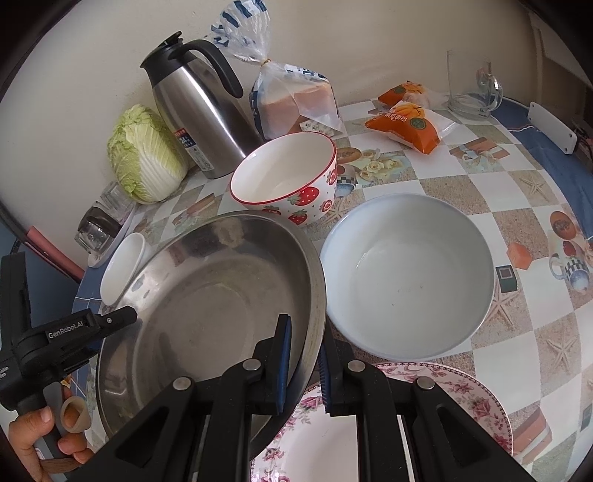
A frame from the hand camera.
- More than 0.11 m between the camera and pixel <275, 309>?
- Yes.
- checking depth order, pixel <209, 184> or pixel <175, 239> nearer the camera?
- Pixel <175, 239>.
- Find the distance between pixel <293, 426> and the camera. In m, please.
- 0.13 m.
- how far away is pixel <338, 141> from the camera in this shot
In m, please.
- 0.30 m.
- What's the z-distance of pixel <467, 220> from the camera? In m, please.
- 0.12 m.
